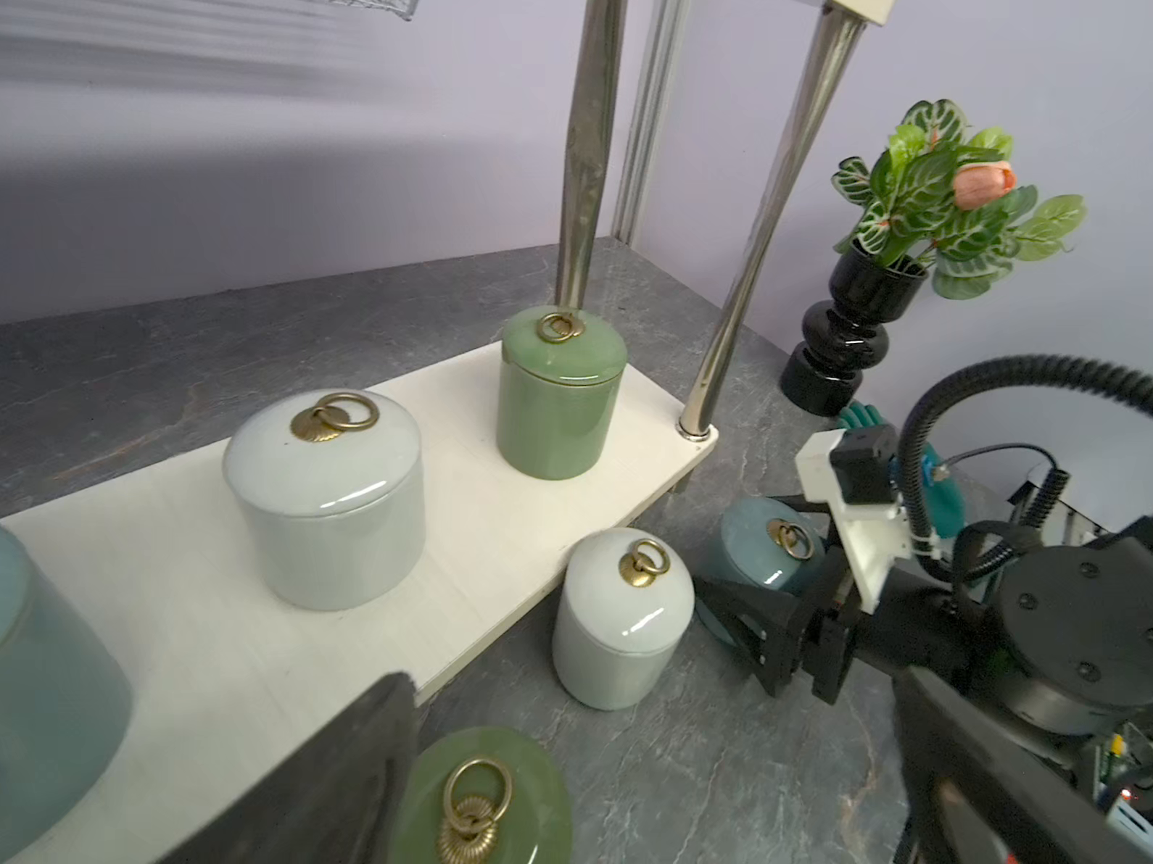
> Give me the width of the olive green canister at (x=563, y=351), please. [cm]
7.2 centimeters
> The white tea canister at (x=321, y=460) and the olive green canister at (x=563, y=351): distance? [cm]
13.6 centimeters
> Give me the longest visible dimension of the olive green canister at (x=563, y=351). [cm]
10.7 centimeters
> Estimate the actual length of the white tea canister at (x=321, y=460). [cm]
9.8 centimeters
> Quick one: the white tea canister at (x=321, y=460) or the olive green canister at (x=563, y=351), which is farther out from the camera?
the olive green canister
